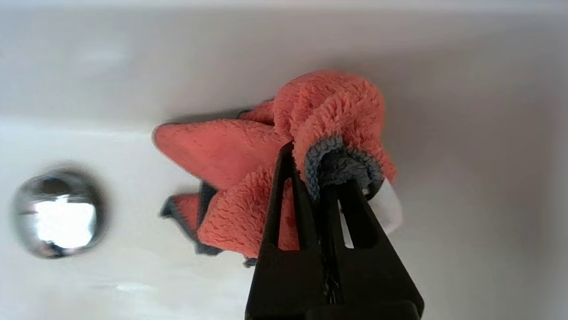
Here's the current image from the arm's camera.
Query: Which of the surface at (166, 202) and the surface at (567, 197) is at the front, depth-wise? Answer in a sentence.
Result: The surface at (567, 197) is nearer.
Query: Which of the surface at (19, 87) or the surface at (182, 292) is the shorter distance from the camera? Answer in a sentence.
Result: The surface at (19, 87) is nearer.
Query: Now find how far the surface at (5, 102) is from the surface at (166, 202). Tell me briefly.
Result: Roughly 132 mm.
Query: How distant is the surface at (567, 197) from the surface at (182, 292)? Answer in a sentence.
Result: I'd say 253 mm.
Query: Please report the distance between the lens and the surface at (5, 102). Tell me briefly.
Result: Approximately 226 mm.
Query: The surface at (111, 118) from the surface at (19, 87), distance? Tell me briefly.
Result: Roughly 54 mm in a straight line.
